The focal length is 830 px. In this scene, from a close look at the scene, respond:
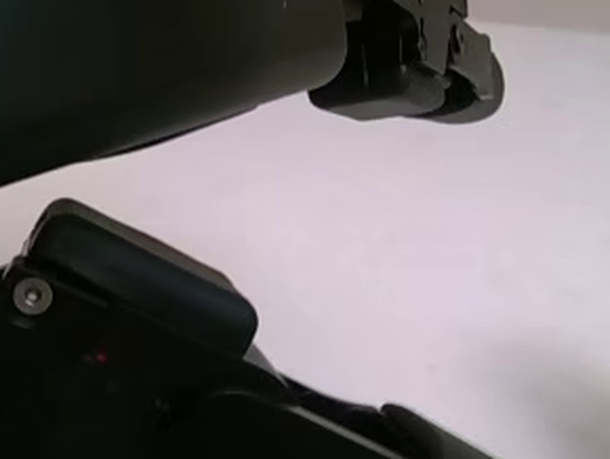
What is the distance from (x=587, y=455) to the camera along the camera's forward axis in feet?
0.841

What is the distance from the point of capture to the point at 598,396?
27.5 cm

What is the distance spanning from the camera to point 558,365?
0.285m

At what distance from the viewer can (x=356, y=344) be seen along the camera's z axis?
0.943 ft
